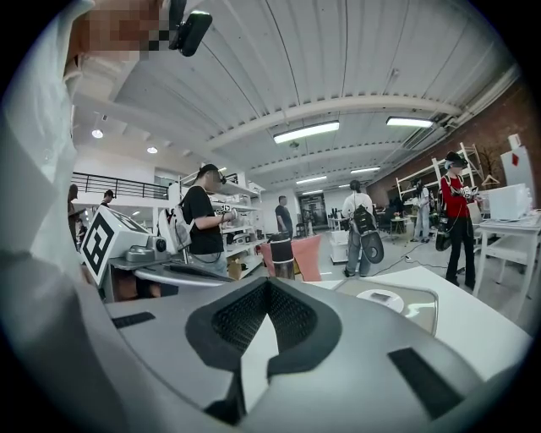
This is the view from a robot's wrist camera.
- How far away does the surface at column 350, row 264 sit from the point where this was shot?
[A] 1.19 m
[B] 2.64 m
[C] 3.92 m
[D] 1.77 m
- D
- Depth comparison between the surface at column 335, row 243 and the surface at column 227, row 158: which is farther?
[A] the surface at column 335, row 243
[B] the surface at column 227, row 158
- B
- What is the distance between the camera and the surface at column 334, row 172?
[A] 1.45 m
[B] 2.18 m
[C] 4.90 m
[D] 3.26 m
- C
- How far away from the viewer does the surface at column 360, row 166 sit?
[A] 13.11 m
[B] 4.51 m
[C] 7.69 m
[D] 2.64 m
- B
- distance from the surface at column 315, row 200 to the surface at column 335, row 243?
[A] 13.49 m
[B] 3.33 m
[C] 6.71 m
- B
- Need to know the nearer one: the surface at column 315, row 200 or the surface at column 347, row 108.
[A] the surface at column 315, row 200
[B] the surface at column 347, row 108
- B
- In the actual world, the surface at column 350, row 264 is how far from the surface at column 334, row 172?
[A] 9.40 m
[B] 4.30 m
- B
